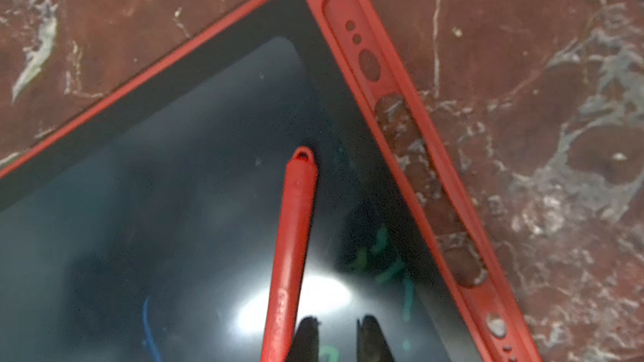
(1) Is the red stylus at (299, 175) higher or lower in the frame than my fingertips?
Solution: The red stylus at (299, 175) is higher in the frame.
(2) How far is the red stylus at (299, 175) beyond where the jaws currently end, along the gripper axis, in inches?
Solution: 1.1 in along the approach axis.
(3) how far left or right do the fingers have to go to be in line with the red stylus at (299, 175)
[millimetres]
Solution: It comes to 12 mm left.
